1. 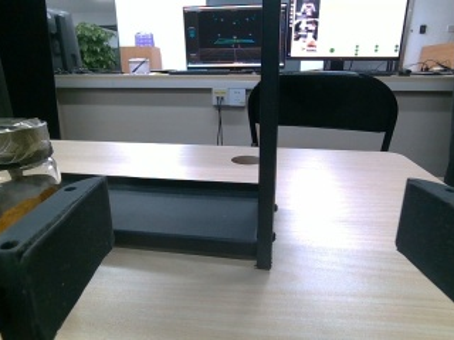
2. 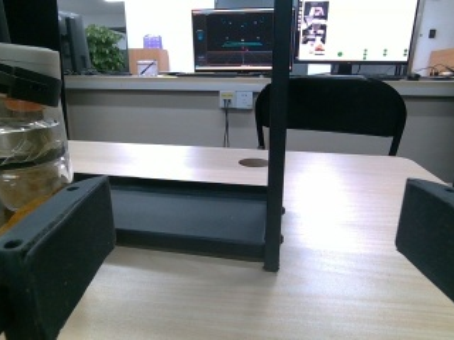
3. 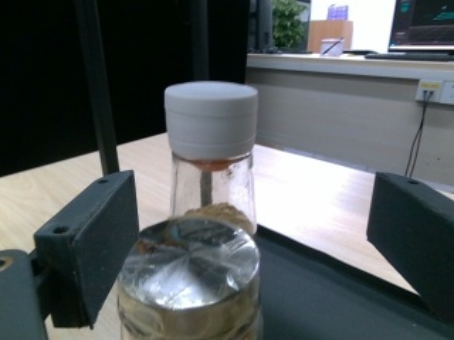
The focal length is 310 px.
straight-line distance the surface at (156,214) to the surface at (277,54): 165.1 centimeters
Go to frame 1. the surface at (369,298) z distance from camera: 21.9 centimeters
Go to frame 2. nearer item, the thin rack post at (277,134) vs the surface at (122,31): the thin rack post at (277,134)
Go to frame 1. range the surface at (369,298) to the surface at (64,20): 237.6 centimeters
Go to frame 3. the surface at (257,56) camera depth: 175.1 centimeters
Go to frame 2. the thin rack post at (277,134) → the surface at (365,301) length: 13.4 centimeters
